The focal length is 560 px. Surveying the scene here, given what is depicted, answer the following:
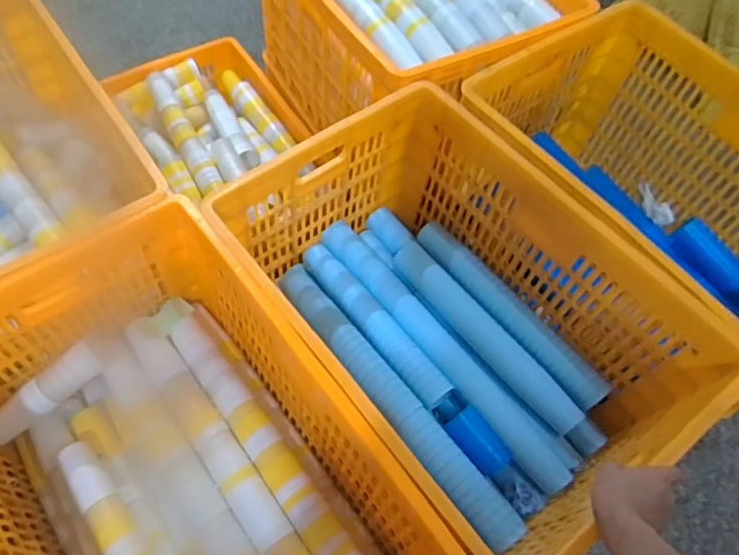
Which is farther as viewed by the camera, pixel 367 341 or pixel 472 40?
pixel 472 40

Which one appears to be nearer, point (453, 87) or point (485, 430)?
point (485, 430)

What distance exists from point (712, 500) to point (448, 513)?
4.162 feet

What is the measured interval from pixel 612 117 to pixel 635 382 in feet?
1.999

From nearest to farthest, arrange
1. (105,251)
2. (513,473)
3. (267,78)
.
(105,251)
(513,473)
(267,78)

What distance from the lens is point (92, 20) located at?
2.021m

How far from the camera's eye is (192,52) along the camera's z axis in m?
1.527

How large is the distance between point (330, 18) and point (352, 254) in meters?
0.450

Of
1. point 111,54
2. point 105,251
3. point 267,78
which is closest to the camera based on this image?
point 105,251

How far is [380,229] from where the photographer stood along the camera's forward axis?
1.133 m

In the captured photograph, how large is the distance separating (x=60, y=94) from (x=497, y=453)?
3.644ft

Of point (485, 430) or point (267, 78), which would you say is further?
point (267, 78)

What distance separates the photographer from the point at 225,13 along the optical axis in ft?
7.038

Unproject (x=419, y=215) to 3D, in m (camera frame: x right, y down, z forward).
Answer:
(0.098, -0.125, 1.161)

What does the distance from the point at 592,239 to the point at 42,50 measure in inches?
42.96

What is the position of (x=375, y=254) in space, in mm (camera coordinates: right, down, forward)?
(9, -44, 1097)

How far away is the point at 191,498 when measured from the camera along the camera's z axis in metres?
0.821

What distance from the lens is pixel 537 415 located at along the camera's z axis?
0.987 metres

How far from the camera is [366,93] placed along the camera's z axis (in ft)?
3.619

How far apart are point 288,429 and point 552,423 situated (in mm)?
450

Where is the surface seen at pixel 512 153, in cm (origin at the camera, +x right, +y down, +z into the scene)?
(22.3, -19.6, 92.5)

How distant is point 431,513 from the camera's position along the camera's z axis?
62.7cm

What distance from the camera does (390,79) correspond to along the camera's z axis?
994 mm
